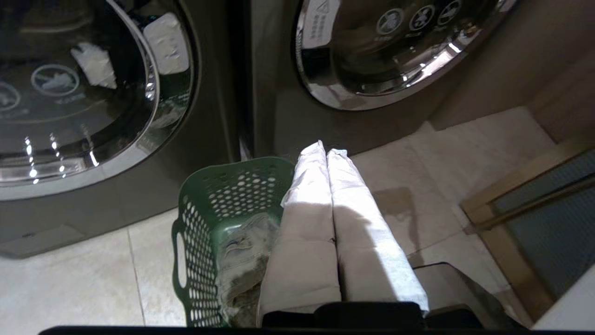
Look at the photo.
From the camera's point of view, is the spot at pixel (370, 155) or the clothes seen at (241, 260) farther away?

The spot at pixel (370, 155).

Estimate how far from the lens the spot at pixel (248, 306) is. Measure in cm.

Approx. 78.1cm.

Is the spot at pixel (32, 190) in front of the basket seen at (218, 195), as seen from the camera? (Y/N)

Y.

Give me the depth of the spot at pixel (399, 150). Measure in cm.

Approx. 116.1cm.

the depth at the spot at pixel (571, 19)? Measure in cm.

Approx. 82.9cm.

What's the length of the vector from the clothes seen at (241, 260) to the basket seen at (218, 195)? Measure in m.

Approx. 0.186m.

